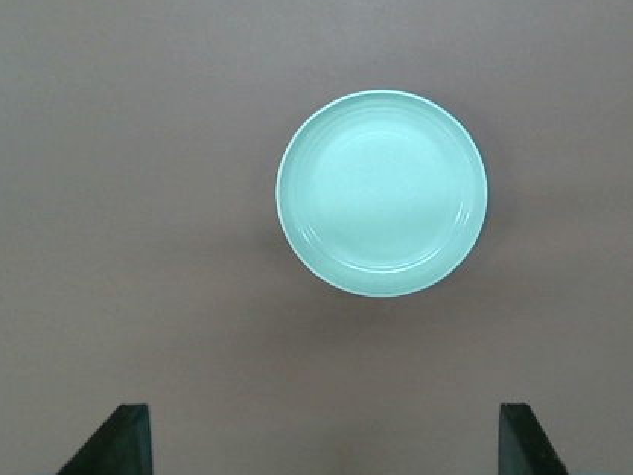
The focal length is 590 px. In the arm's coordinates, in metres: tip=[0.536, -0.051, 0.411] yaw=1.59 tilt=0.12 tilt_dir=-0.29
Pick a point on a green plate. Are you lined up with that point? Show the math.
Green plate: pixel (381, 194)
Spot straight below the gripper: (369, 170)
Error right in the picture: about 0.012 m
Error up in the picture: about -0.023 m
Picture right, in the arm's axes = (cos(yaw), sin(yaw)) = (cos(1.59), sin(1.59)) = (-0.019, 1.000)
Picture up, in the arm's axes = (-sin(yaw), cos(yaw)) = (-1.000, -0.019)
Move = error right * picture right + error up * picture up = 0.012 * (-0.019, 1.000) + (-0.023) * (-1.000, -0.019) = (0.023, 0.012) m
Target = tip + move = (0.536, -0.051) + (0.023, 0.012) = (0.559, -0.039) m
Distance to move = sqrt(0.023^2 + 0.012^2) = 0.026 m
Lined up (within 0.02 m)? 0.026 >= 0.02, so no
